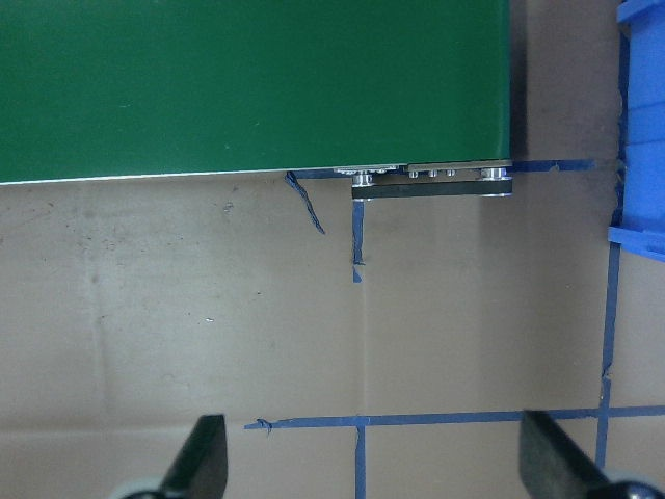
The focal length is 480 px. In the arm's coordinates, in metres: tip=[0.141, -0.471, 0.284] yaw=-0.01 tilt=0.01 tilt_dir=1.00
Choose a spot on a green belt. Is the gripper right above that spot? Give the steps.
Green belt: pixel (249, 83)
Going straight down, the gripper lands at: (347, 285)
Error right in the image ≈ -0.072 m
Error up in the image ≈ 0.164 m
Image right, in the arm's axes = (cos(yaw), sin(yaw)) = (cos(-0.01), sin(-0.01)) = (1.000, -0.010)
Image up, in the arm's axes = (-sin(yaw), cos(yaw)) = (0.010, 1.000)
Move = error right * image right + error up * image up = -0.072 * (1.000, -0.010) + 0.164 * (0.010, 1.000) = (-0.070, 0.165) m
New position = tip + move = (0.141, -0.471) + (-0.070, 0.165) = (0.071, -0.306) m
Distance to move = sqrt((-0.070)^2 + 0.165^2) = 0.179 m
Lined up (within 0.02 m)? 0.179 >= 0.02, so no
